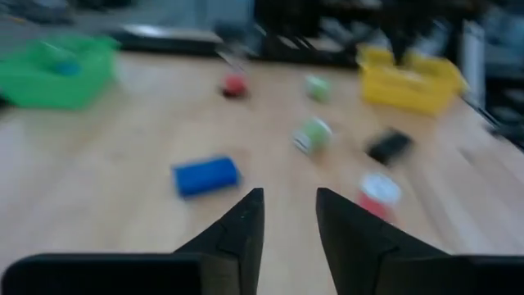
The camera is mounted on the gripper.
Operator: How much more forward travel do the fingers need to be level with the blue block seen at column 205, row 174?
Robot: Around 147mm
Operator: Give the horizontal offset in the image from the fingertips to the blue block seen at column 205, row 174.
Robot: Left by 70mm
